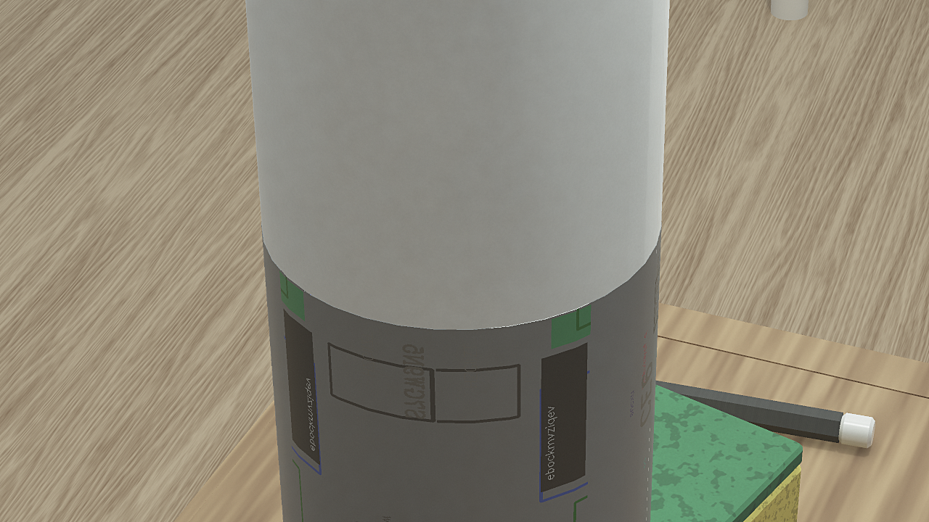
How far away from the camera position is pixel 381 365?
49.4 centimetres

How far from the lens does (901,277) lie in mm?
1494

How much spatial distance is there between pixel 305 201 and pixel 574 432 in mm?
79

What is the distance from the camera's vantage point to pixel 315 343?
0.502 metres

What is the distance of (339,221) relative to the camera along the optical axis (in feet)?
1.571

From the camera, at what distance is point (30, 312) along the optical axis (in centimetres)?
147.5

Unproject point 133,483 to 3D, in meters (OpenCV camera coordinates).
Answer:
(-0.187, 0.125, 1.332)

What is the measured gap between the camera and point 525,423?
0.500 meters

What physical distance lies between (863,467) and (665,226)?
859 mm

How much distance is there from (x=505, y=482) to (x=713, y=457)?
0.478 feet

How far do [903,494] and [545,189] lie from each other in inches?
9.95

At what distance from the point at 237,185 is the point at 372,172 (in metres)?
1.139

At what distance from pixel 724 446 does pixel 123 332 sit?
85.8cm

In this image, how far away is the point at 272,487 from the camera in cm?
68.8

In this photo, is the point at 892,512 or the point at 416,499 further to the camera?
the point at 892,512

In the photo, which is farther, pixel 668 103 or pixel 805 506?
pixel 668 103

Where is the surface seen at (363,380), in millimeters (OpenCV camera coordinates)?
(-21, 25, 498)

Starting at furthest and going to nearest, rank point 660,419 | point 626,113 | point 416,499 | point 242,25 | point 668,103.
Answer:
1. point 242,25
2. point 668,103
3. point 660,419
4. point 416,499
5. point 626,113

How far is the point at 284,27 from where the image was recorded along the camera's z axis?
46.4 centimetres

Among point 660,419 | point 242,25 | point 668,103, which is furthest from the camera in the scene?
point 242,25

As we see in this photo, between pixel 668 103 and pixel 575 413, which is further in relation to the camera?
pixel 668 103

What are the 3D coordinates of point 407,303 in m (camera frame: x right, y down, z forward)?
(-0.012, 0.009, 0.483)

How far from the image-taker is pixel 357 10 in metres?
0.449
